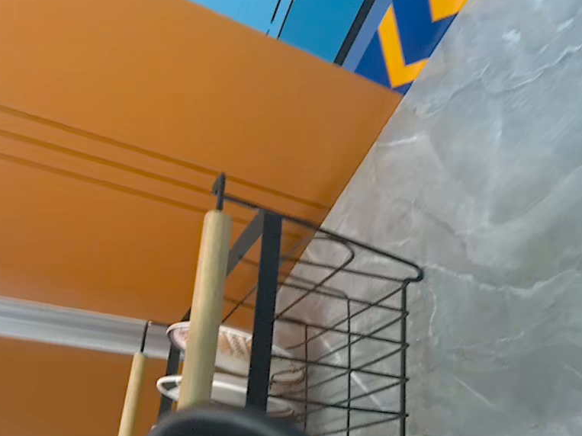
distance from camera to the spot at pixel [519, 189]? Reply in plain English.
36 cm or so.

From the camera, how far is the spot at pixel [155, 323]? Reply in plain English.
I'd say 98 cm.

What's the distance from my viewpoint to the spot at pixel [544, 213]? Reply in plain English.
33 cm from the camera.

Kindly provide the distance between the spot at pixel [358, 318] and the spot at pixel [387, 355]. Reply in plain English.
Approximately 11 cm.

